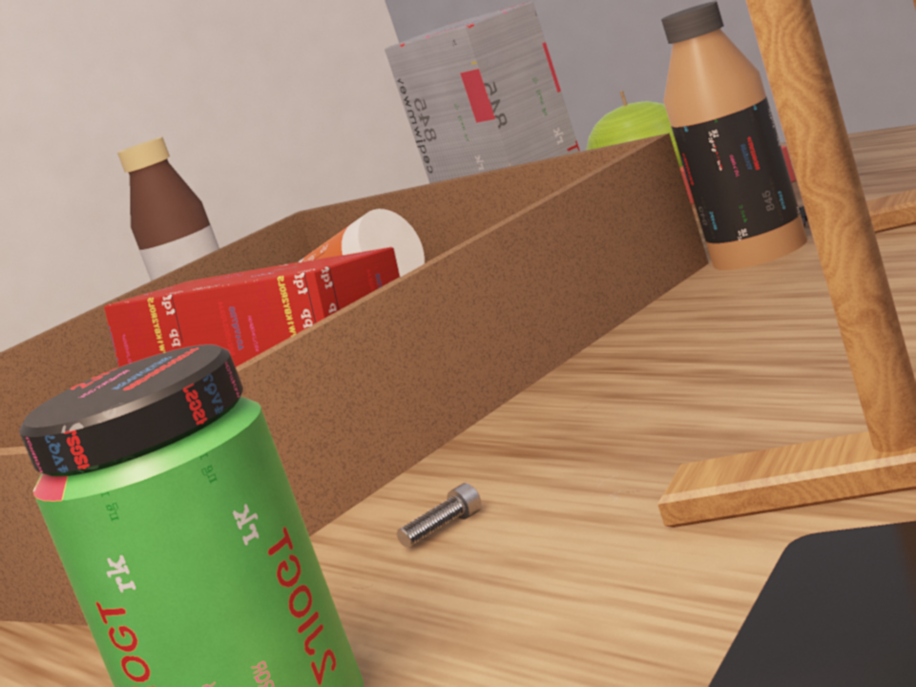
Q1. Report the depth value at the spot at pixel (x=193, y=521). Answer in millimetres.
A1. 442 mm

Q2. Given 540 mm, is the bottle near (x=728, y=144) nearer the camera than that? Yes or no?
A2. no

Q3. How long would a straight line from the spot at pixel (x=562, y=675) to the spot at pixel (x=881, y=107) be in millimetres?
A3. 3377 mm

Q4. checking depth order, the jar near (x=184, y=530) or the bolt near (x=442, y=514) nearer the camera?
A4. the jar

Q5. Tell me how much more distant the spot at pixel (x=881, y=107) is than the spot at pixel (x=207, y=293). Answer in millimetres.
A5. 2910 mm

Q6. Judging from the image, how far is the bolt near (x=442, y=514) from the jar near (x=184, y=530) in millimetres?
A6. 183 mm

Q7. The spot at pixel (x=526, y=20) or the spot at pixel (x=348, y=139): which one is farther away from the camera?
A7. the spot at pixel (x=348, y=139)

